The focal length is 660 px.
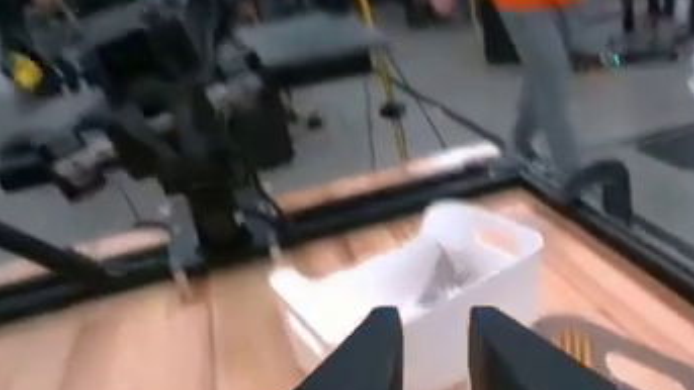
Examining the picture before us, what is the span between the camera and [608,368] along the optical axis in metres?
0.39

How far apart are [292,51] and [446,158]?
1.404 feet

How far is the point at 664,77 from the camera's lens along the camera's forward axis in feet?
12.53

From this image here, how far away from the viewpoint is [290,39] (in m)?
1.34

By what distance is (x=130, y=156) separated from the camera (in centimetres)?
52.1

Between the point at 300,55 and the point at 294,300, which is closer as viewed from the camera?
the point at 294,300

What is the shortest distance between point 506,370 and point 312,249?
0.68 m

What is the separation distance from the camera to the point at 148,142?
0.52m

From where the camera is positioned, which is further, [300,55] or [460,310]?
[300,55]

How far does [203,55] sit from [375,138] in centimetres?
314.9

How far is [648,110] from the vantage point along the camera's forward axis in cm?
332.9

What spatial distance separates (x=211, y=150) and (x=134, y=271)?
0.28 metres

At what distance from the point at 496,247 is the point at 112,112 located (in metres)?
0.33

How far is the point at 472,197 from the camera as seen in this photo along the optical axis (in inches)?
32.02

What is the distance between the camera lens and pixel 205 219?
74.1 centimetres

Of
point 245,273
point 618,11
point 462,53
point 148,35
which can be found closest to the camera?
point 148,35

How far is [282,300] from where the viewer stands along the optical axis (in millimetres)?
515

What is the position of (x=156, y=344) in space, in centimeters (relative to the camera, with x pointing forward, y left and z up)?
(63.5, 18.2, -14.4)

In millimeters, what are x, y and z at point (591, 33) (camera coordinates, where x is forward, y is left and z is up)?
(4446, -1681, 1109)

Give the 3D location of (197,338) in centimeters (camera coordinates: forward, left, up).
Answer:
(62.9, 14.2, -13.7)

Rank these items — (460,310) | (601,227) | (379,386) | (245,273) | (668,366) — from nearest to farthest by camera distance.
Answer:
(379,386) → (668,366) → (460,310) → (601,227) → (245,273)

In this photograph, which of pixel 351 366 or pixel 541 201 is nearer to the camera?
pixel 351 366

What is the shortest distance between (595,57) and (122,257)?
409.5cm
